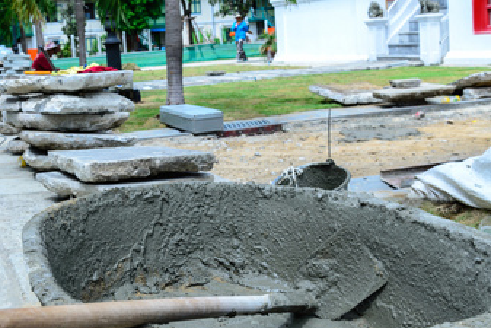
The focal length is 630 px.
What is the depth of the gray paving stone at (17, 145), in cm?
875.0
